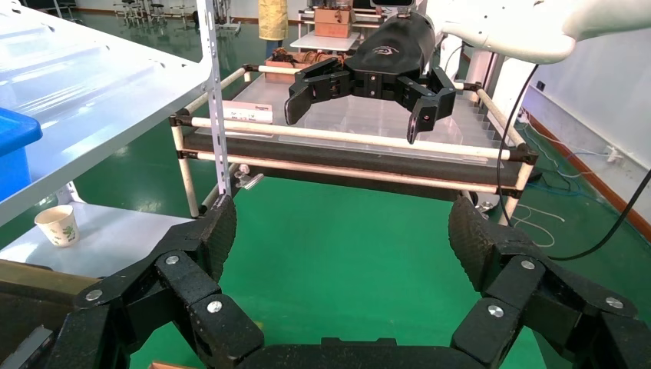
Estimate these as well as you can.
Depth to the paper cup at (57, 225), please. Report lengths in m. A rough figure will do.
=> about 0.8 meters
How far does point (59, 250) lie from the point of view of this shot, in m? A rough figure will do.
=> about 0.8 meters
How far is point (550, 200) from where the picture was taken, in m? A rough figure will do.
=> about 2.2 meters
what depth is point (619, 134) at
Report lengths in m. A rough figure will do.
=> about 2.2 meters
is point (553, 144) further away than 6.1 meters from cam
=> no
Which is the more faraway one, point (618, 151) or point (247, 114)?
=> point (618, 151)
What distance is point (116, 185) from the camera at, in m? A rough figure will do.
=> about 2.2 meters
